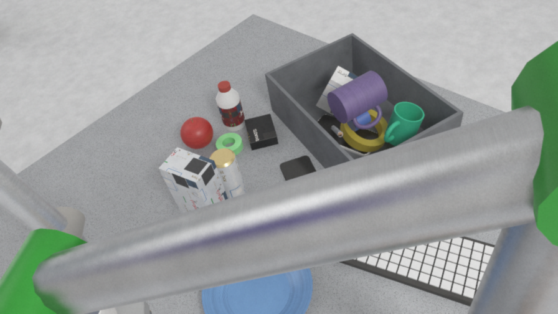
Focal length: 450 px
1. What's the depth to the can at (229,172)?
91.3 cm
2. Is the mug at (358,99) nearer than 64 cm to the camera or not? Reply YES or NO.
NO
3. Is the surface at (306,46) in front of the surface at (120,222), as seen from the camera? Reply YES or NO.
NO
4. How far apart are the surface at (412,112) and the bottle at (230,107) in real space, point to point?
42.5 cm
5. Let me know the depth of the bottle at (230,107).
109.5 cm
6. What's the depth of the surface at (412,112) in this frame?
100.5 cm
7. Tell me: the surface at (375,269) or the surface at (401,136), which is nearer the camera?
the surface at (375,269)
